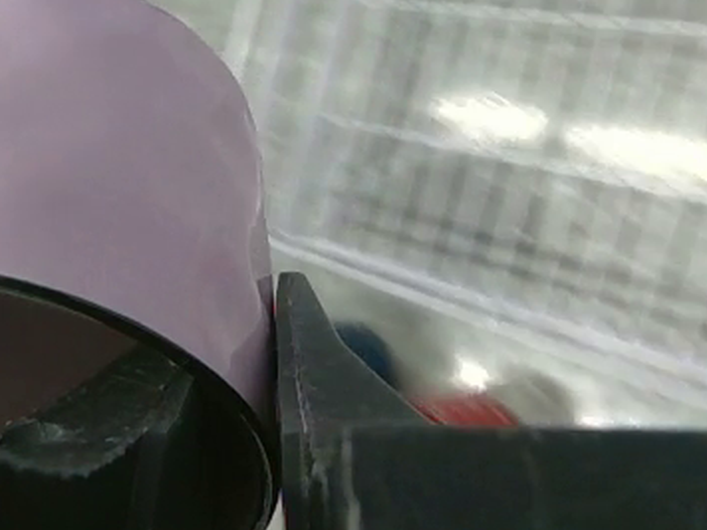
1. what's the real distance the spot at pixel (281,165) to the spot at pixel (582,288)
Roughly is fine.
26 cm
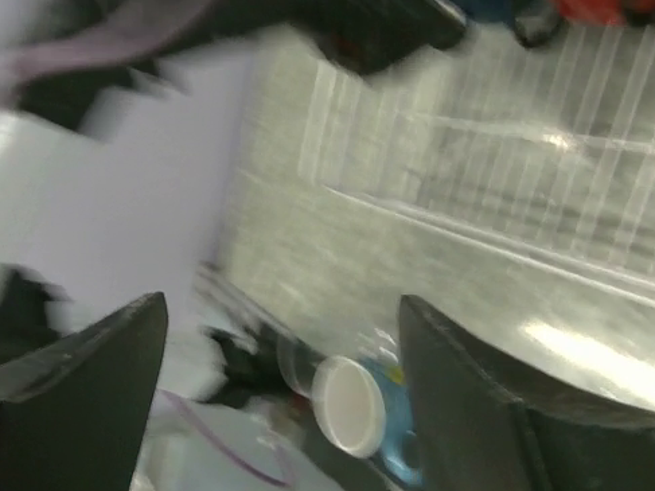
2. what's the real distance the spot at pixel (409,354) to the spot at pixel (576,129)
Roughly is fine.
37 cm
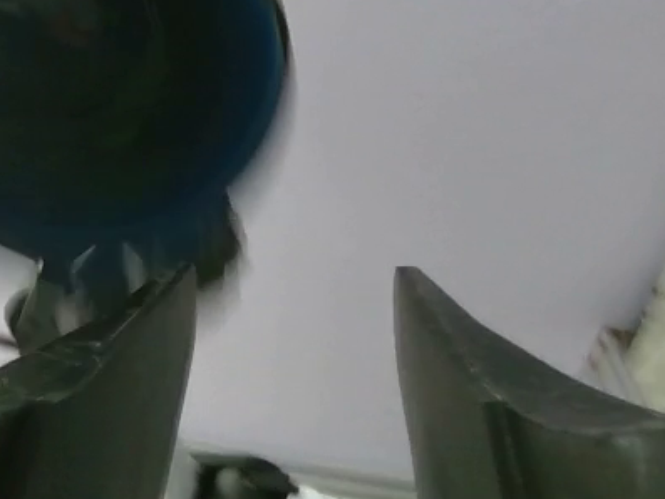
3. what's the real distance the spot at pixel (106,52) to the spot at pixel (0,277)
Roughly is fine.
71 cm
